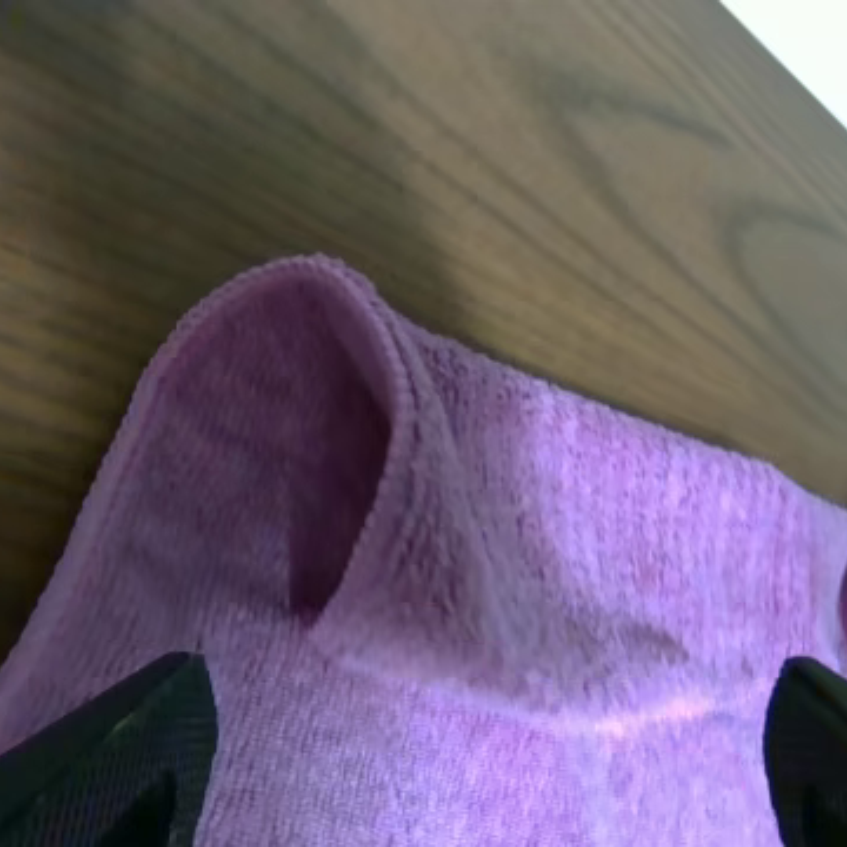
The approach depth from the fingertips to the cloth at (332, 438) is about 7.0cm.
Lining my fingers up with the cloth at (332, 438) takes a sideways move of 3.0cm to the left.
